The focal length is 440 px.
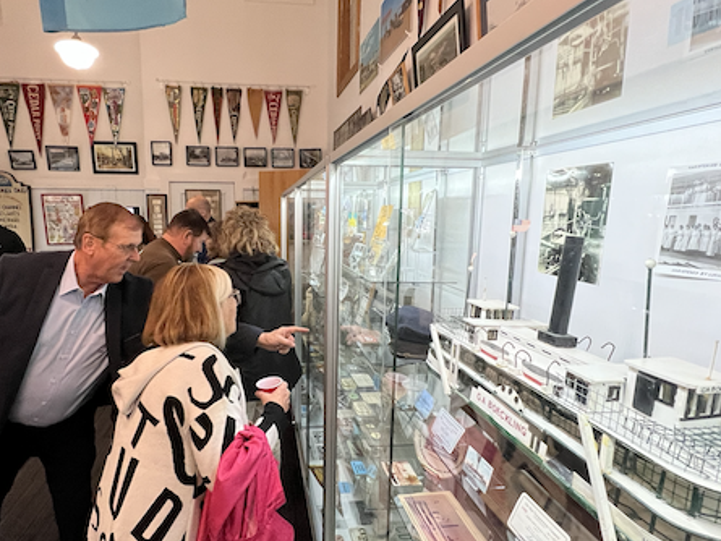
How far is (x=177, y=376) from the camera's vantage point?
1104 millimetres

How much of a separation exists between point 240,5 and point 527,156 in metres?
6.25

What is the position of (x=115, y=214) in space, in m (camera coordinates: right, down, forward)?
(-0.94, -0.21, 1.56)

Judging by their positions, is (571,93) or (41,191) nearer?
(571,93)

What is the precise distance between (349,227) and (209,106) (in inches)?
190

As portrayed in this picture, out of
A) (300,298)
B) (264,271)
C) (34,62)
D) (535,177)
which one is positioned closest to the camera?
(535,177)

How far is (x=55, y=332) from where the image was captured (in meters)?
1.55

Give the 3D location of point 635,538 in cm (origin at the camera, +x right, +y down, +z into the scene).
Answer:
(35, 35, 62)

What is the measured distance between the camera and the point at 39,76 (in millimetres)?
5404

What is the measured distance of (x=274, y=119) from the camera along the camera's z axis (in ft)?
20.2

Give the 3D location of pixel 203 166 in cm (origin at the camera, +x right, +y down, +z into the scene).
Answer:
(-231, -150, 606)

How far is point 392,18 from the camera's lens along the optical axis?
3.16m

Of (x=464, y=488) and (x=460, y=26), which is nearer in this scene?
(x=464, y=488)

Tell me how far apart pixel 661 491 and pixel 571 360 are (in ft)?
0.67

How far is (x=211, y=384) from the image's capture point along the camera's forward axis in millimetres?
1125

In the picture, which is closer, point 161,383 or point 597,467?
point 597,467

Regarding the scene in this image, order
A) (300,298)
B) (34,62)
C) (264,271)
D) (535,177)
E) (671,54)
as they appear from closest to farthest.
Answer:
(671,54)
(535,177)
(264,271)
(300,298)
(34,62)

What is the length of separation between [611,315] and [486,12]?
1579 mm

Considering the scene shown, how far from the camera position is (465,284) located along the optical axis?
120 centimetres

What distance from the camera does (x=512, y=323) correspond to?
0.93m

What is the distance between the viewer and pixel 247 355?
6.64 feet

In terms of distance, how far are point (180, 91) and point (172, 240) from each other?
3.91 meters

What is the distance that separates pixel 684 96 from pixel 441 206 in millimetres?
772
